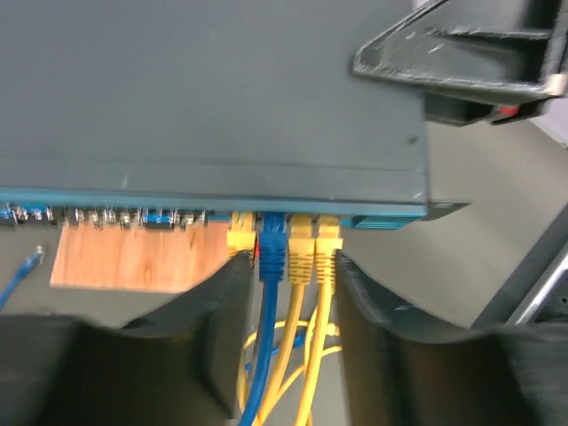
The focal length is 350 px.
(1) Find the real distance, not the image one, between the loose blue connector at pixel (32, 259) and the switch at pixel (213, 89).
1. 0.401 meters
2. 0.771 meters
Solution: 1
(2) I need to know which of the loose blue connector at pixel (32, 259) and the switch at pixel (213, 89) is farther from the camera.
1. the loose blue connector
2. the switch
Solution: 1
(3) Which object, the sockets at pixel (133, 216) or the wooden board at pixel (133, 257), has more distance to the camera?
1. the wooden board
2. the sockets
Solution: 1
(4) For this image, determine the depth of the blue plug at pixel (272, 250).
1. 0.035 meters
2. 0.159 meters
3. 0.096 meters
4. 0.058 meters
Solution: 2
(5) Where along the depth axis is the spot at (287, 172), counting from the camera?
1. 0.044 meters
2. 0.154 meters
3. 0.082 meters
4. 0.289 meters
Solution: 2
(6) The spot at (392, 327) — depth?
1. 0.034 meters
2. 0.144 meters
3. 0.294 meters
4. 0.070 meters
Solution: 4
